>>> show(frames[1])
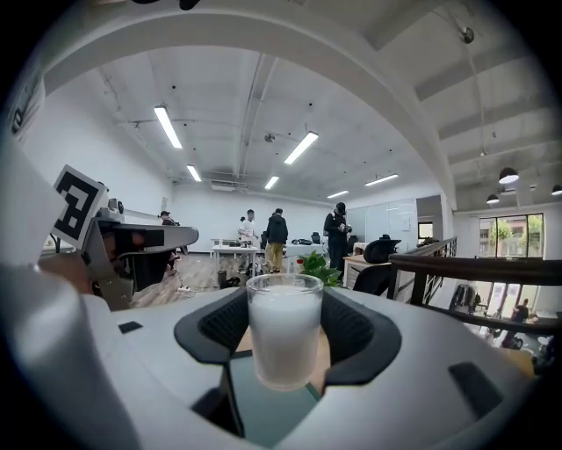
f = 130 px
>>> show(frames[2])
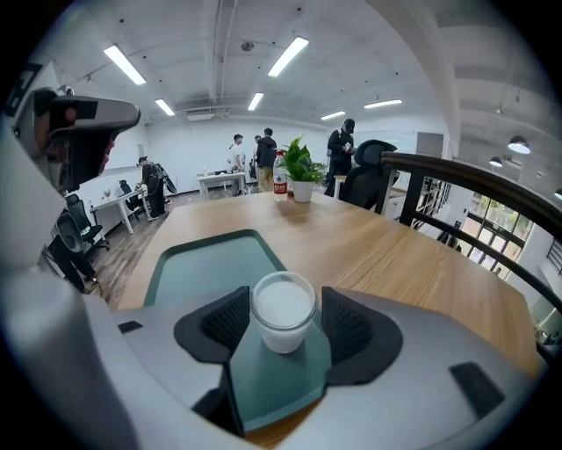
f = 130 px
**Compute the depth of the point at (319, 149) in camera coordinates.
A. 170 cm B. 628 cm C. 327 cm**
B

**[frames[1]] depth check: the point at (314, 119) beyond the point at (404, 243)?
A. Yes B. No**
B

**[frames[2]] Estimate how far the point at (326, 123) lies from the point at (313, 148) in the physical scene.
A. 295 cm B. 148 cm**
B

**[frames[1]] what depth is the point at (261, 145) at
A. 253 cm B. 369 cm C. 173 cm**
B

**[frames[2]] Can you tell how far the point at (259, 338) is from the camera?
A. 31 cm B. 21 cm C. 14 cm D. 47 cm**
C

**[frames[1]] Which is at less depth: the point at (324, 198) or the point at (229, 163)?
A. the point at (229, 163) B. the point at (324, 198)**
A

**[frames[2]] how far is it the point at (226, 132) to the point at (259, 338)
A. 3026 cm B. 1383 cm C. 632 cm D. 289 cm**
C

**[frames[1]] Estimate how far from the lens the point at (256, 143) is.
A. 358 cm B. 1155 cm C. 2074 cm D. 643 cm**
A

